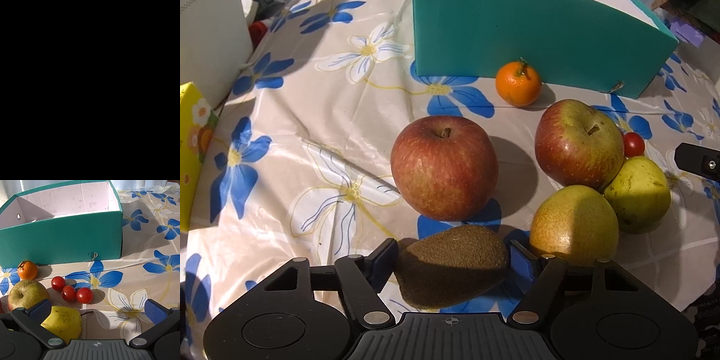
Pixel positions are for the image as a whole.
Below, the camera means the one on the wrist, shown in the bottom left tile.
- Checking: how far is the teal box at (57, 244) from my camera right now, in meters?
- 0.24m.
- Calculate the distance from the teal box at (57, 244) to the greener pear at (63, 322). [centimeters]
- 14cm.
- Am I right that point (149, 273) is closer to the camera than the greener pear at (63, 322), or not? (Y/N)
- N.
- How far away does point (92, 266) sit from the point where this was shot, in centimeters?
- 28cm.
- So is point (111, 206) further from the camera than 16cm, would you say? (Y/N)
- Y.
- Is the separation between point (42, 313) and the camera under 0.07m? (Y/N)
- N.
